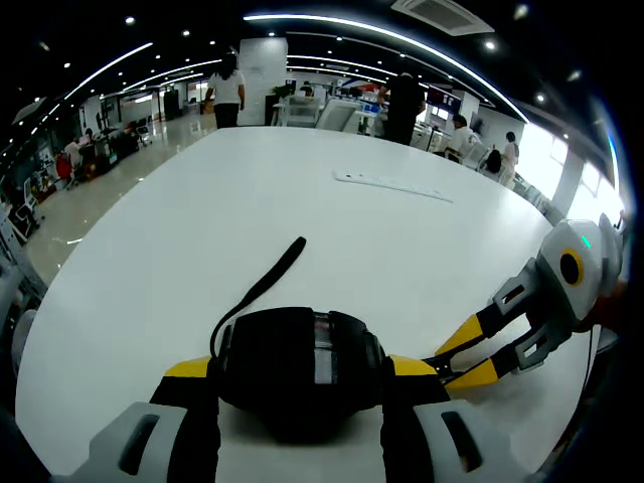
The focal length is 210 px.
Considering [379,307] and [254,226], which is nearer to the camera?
[379,307]

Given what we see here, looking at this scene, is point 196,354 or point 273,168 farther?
point 273,168

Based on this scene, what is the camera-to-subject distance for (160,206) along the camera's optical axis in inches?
11.42

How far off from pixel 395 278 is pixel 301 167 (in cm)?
30.8

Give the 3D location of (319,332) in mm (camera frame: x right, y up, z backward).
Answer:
(3, -30, -79)

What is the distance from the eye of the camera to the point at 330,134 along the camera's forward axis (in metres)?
0.691

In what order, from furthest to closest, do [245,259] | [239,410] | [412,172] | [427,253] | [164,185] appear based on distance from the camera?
[412,172]
[164,185]
[427,253]
[245,259]
[239,410]

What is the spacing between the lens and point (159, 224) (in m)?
0.256

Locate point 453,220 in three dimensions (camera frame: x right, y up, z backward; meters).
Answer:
(0.253, 0.062, -0.320)

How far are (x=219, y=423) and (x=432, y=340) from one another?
18.9cm

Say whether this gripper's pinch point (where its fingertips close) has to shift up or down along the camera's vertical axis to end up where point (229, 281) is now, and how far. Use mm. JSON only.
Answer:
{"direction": "up", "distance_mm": 33}

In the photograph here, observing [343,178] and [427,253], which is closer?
[427,253]

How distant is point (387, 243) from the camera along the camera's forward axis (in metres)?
0.257

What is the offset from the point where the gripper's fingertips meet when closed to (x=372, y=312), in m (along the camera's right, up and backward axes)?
(0.051, 0.006, -0.069)

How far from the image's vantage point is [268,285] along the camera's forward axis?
0.637 ft

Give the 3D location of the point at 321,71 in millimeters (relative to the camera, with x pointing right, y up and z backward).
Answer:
(216, 4359, -3681)

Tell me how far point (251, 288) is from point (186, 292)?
0.067 m

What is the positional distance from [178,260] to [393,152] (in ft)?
2.170

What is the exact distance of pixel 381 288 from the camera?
0.671 ft

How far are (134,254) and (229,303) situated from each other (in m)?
0.170

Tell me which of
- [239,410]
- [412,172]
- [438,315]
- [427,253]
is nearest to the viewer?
[239,410]

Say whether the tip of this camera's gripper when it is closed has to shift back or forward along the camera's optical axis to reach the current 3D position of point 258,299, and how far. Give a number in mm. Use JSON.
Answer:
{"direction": "forward", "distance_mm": 71}

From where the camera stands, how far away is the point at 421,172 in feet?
1.595

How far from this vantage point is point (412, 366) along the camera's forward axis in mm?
83

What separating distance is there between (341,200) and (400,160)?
36.1cm

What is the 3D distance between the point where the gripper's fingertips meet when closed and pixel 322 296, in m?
0.082

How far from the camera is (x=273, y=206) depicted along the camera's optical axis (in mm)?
297
